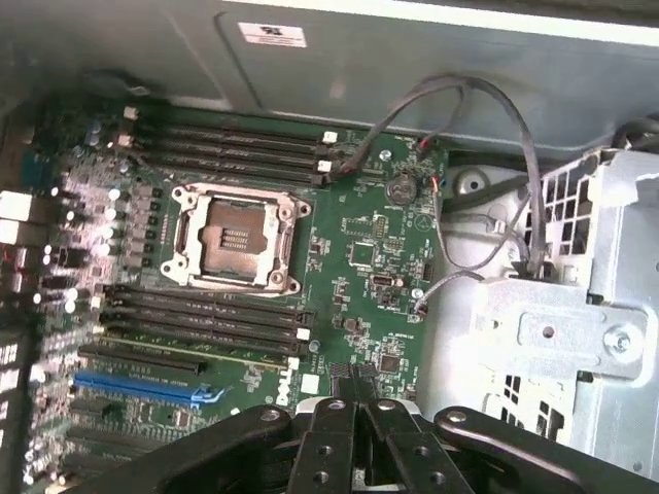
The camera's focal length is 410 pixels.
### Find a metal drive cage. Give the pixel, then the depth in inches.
column 556, row 340, 8.0 inches

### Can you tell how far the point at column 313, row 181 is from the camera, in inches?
10.9 inches.

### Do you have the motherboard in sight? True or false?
True.

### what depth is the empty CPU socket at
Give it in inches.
11.5 inches.

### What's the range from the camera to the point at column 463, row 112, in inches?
9.6 inches.

